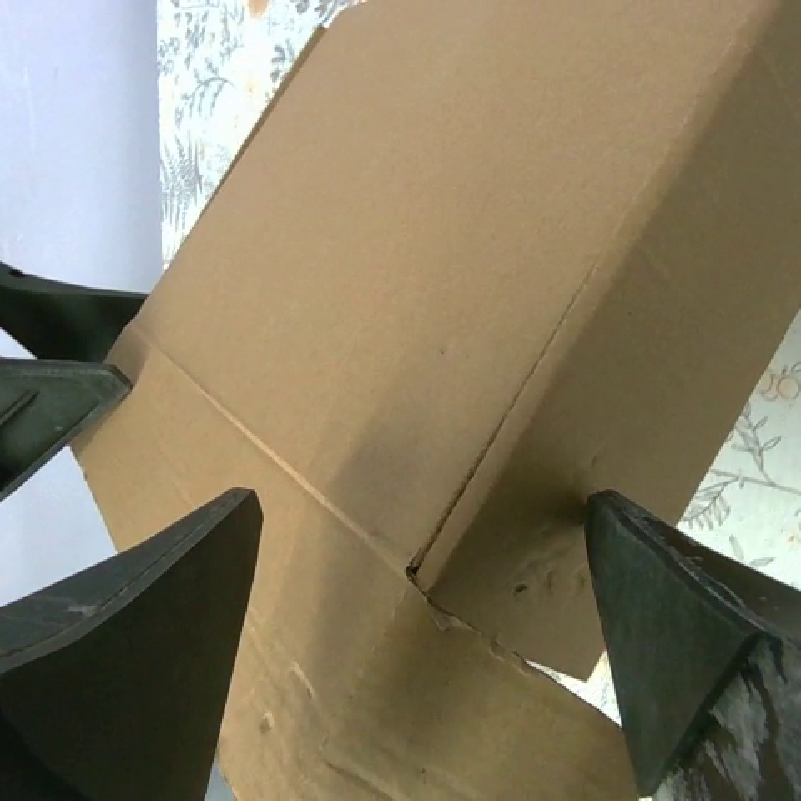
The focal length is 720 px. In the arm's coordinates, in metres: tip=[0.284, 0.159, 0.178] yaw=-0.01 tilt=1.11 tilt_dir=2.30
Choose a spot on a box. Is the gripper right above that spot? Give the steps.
Box: pixel (456, 332)
Going straight down, the gripper lands at: (421, 497)
Gap right in the picture ≈ -0.005 m, ignoring height (the point only appears right of the landing spot because of the viewpoint)
Gap up in the picture ≈ 0.033 m
Picture right, in the arm's axes = (cos(yaw), sin(yaw)) = (cos(-0.01), sin(-0.01)) = (1.000, -0.010)
Picture up, in the arm's axes = (-sin(yaw), cos(yaw)) = (0.010, 1.000)
Move = gap right × picture right + gap up × picture up = -0.005 × (1.000, -0.010) + 0.033 × (0.010, 1.000) = (-0.005, 0.033) m
Goal = tip + move = (0.284, 0.159) + (-0.005, 0.033) = (0.279, 0.192) m
Length of the move = √((-0.005)² + 0.033²) = 0.033 m
Lined up (within 0.02 m)? 0.033 ≥ 0.02, so no
